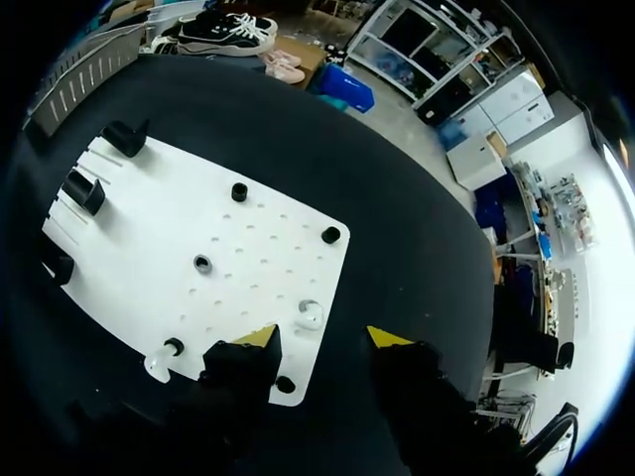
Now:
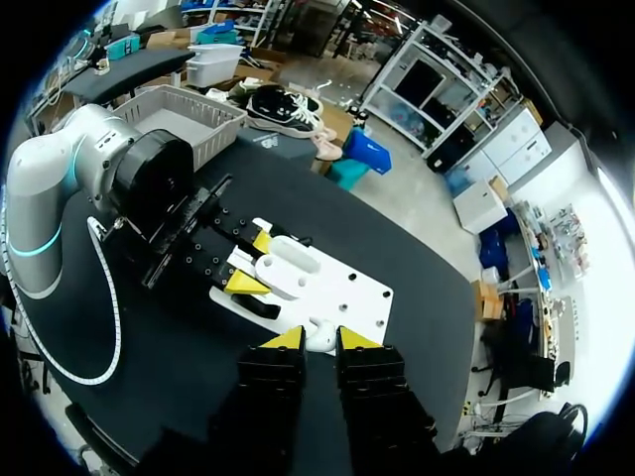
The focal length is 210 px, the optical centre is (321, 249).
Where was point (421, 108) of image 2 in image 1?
[411, 57]
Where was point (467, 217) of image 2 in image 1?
[462, 172]
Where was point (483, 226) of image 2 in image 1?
[480, 183]
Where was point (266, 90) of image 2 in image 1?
[204, 15]
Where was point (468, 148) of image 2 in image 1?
[464, 101]
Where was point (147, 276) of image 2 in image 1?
out of view
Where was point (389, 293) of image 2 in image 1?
[337, 231]
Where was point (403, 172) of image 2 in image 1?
[391, 122]
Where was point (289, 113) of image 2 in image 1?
[227, 30]
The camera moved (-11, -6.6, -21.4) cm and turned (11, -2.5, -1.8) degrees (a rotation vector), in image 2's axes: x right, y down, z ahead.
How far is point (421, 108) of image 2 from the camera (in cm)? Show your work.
Match in image 1: (411, 57)
Lens distortion: too large to triangulate
Depth ≈ 213.0 cm
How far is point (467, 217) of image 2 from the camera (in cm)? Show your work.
Match in image 1: (462, 172)
Lens distortion: too large to triangulate
Depth ≈ 215.7 cm
